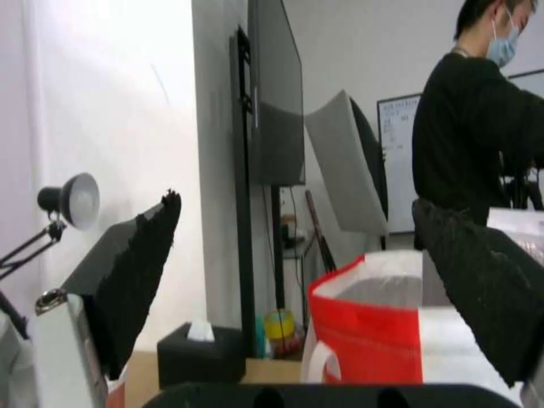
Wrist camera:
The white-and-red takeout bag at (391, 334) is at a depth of 0.237 m.
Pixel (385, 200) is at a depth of 1.827 m.
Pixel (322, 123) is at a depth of 1.806 m.
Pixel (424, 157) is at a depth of 1.047 m.
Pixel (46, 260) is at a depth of 1.041 m.
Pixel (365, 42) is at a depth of 2.798 m.
